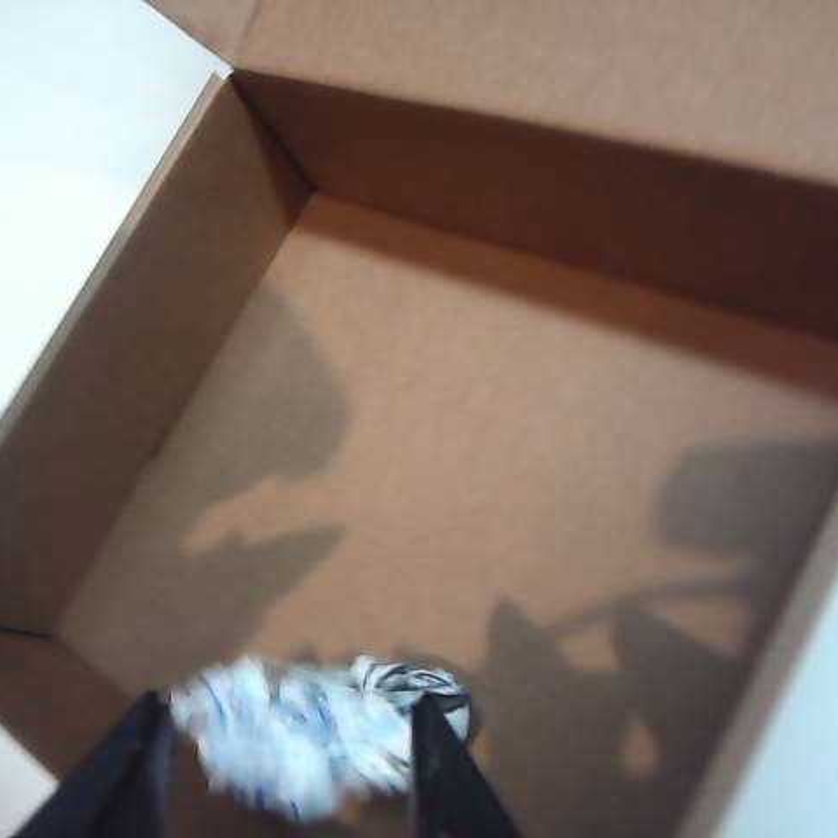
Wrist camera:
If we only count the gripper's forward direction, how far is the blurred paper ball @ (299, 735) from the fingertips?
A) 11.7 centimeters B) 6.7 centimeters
B)

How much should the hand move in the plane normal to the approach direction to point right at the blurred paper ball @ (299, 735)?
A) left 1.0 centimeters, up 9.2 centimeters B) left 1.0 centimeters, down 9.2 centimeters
B)

